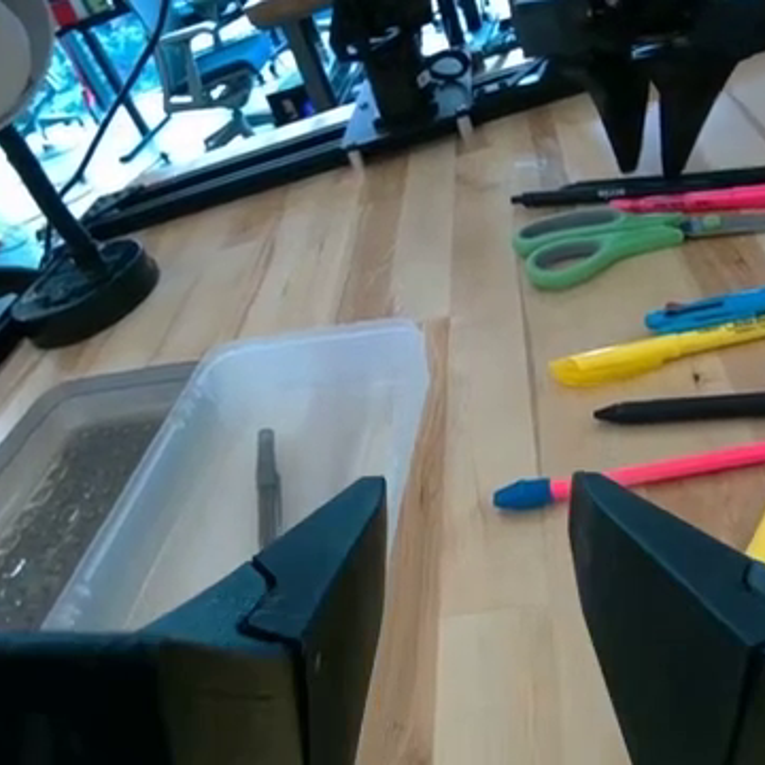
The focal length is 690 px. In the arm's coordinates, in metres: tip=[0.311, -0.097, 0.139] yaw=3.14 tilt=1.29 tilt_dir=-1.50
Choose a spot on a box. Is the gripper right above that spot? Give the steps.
Box: pixel (160, 489)
Spot straight below the gripper: below the image
Error right in the image ~ -0.177 m
Error up in the image ~ 0.168 m
Image right, in the arm's axes = (cos(yaw), sin(yaw)) = (cos(3.14), sin(3.14)) = (-1.000, 0.002)
Image up, in the arm's axes = (-sin(yaw), cos(yaw)) = (-0.002, -1.000)
Move = error right * image right + error up * image up = -0.177 * (-1.000, 0.002) + 0.168 * (-0.002, -1.000) = (0.177, -0.168) m
Goal = tip + move = (0.311, -0.097) + (0.177, -0.168) = (0.488, -0.265) m
Length of the move = sqrt(0.177**2 + (-0.168)**2) = 0.244 m
Lined up (within 0.02 m)? 0.244 >= 0.02, so no
